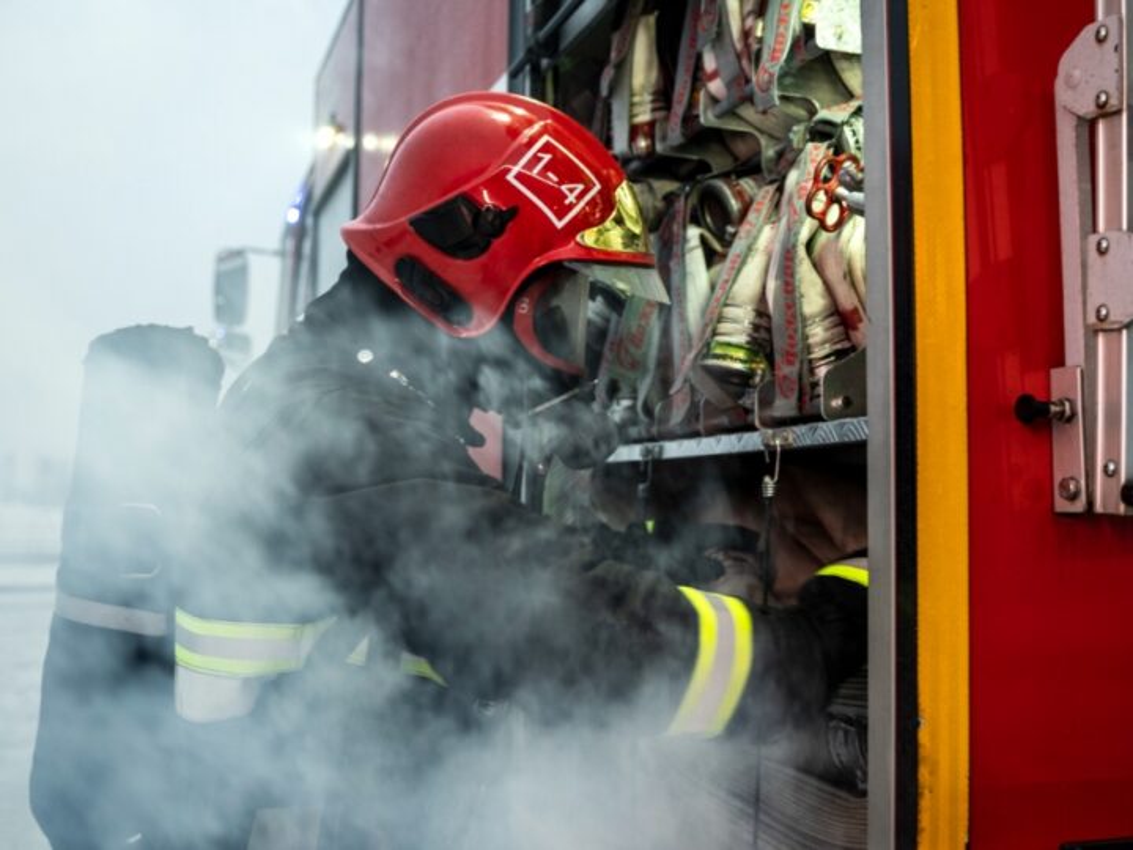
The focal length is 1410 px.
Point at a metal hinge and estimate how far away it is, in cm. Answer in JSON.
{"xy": [1094, 274], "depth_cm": 111.6}
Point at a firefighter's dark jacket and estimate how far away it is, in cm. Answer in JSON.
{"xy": [457, 535], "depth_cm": 124.0}
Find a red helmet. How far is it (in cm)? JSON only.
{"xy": [496, 211], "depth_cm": 152.1}
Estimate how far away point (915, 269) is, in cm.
111.0
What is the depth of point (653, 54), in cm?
199.0
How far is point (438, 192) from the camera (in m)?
1.532
